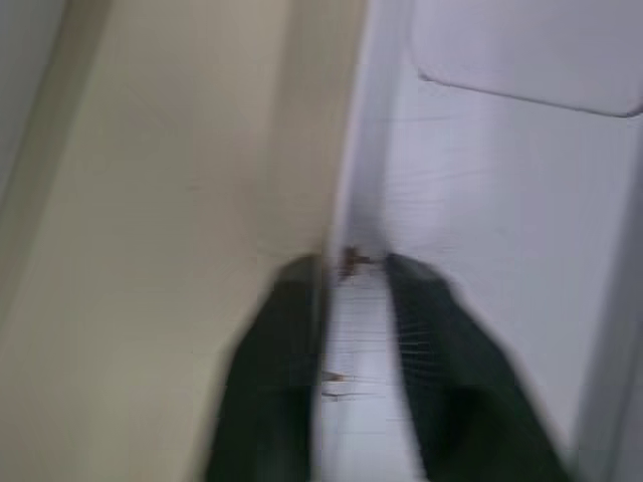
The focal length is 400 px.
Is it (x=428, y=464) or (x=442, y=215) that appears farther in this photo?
(x=442, y=215)

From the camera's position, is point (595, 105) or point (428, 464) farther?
point (595, 105)

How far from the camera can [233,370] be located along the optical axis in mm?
66

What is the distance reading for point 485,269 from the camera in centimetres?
10.3

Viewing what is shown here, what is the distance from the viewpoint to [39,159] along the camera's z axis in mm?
106

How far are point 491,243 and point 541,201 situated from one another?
0.020m

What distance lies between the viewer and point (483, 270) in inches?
4.07

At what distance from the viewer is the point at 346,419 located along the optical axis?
0.308ft

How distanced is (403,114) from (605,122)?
5.6 centimetres

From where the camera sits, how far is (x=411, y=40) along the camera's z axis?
104 mm

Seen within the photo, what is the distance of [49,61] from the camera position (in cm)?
10.5

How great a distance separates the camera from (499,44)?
0.105 m

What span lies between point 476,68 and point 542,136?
0.026m

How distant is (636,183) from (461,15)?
0.218 ft

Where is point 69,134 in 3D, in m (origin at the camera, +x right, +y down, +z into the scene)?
(-0.067, -0.029, 0.107)

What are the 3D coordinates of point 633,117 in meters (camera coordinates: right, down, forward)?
(0.087, -0.034, 0.107)

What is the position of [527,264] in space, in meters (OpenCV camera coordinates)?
(0.057, 0.007, 0.107)

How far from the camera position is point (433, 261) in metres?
0.103

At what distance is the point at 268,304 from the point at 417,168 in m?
0.056

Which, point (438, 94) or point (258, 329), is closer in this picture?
point (258, 329)

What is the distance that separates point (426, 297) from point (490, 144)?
0.054 metres
